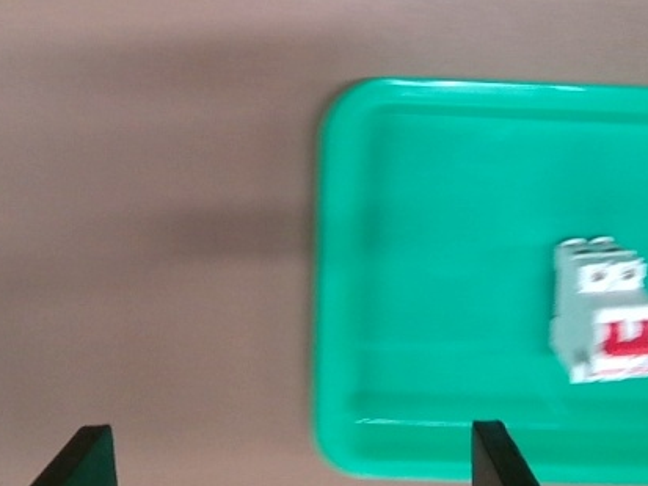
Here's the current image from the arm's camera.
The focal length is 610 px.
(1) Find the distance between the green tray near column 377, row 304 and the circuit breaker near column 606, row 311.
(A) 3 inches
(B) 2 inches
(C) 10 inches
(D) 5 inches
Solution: D
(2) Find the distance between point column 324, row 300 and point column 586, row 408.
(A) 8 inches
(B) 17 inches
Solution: A
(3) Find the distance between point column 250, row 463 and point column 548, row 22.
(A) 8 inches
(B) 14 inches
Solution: B
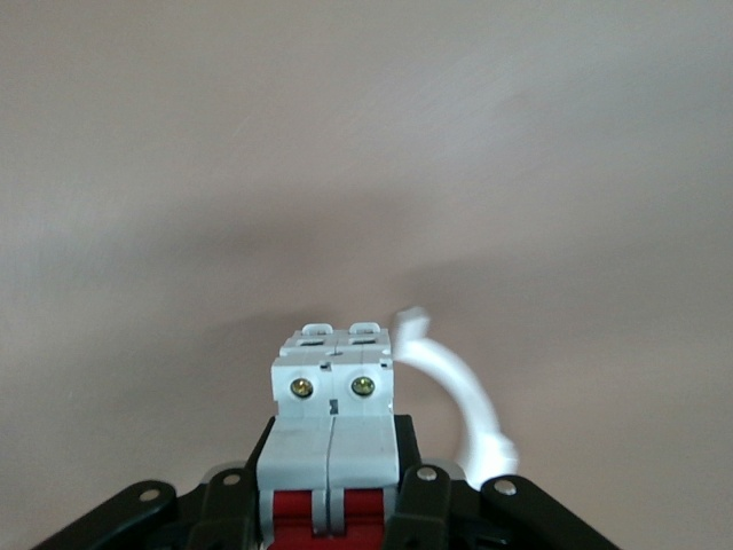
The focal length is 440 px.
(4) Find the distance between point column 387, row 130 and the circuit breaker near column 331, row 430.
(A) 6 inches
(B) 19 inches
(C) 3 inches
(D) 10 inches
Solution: A
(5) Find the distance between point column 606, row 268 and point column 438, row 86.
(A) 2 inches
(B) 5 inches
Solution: B
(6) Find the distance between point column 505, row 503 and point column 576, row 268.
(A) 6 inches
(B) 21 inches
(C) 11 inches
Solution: A
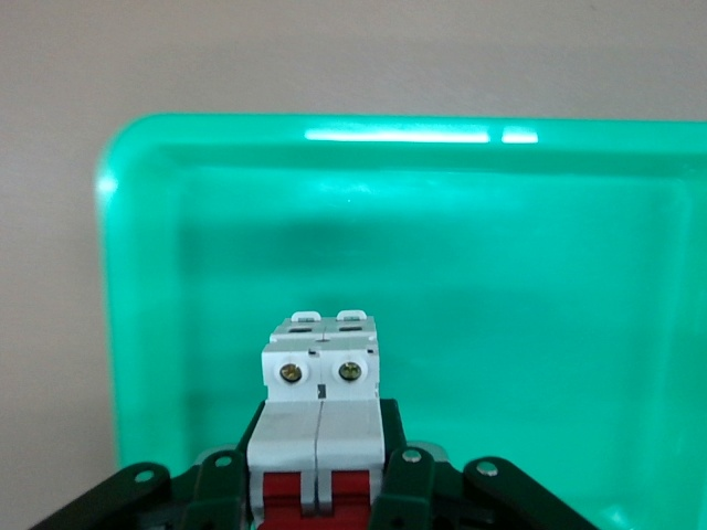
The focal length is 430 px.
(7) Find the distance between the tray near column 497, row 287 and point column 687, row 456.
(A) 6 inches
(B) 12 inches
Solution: A
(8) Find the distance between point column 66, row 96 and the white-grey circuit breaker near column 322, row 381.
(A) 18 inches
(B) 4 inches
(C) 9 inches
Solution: C
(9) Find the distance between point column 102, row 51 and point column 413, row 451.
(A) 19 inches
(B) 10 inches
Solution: B
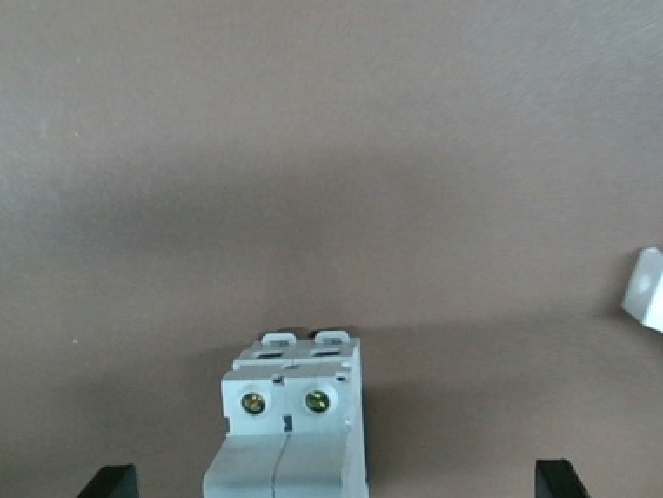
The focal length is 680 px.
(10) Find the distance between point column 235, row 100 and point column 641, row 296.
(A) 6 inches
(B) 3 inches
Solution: A
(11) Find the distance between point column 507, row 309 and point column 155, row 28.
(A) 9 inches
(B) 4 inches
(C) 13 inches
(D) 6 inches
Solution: D
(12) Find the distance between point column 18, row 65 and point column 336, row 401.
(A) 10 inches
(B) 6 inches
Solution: B
